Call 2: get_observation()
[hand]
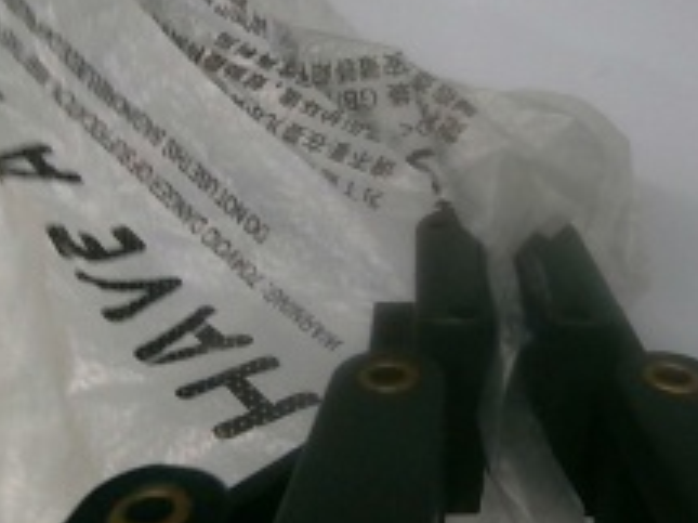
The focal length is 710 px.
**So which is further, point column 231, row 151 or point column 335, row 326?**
point column 231, row 151

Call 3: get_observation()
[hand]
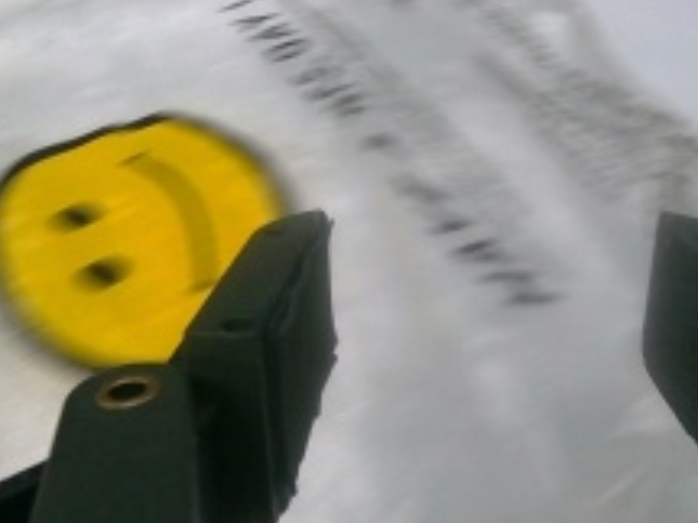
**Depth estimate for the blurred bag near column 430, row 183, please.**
22.2cm

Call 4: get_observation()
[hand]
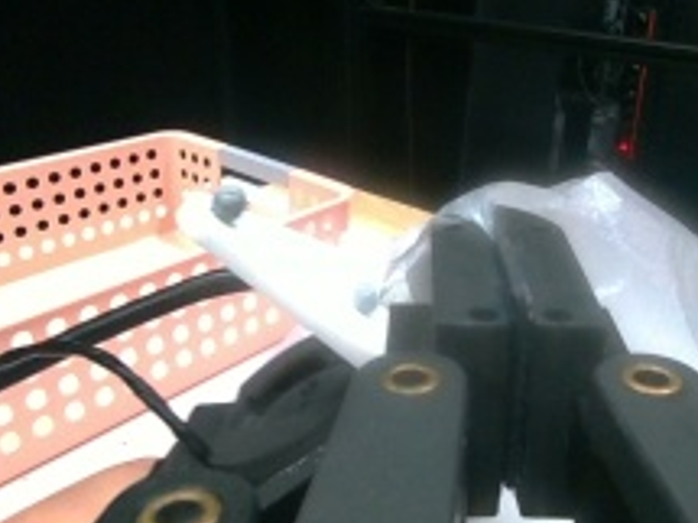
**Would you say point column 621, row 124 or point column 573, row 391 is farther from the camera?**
point column 621, row 124

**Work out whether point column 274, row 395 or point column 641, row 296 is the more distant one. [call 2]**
point column 641, row 296

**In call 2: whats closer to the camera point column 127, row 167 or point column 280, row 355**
point column 280, row 355

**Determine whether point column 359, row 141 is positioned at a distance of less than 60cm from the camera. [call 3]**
yep

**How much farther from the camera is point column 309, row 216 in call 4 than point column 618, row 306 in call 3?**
22.6cm

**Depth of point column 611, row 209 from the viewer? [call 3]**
21.0cm

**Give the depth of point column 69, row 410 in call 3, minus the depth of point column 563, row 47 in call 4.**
-106.3cm

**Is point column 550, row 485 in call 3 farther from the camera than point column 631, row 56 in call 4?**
nope

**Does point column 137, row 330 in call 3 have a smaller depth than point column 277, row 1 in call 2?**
nope

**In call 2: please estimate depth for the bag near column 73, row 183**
15.1cm

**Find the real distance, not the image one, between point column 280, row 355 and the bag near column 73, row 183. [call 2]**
6.2cm

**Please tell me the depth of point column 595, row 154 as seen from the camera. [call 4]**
191.1cm

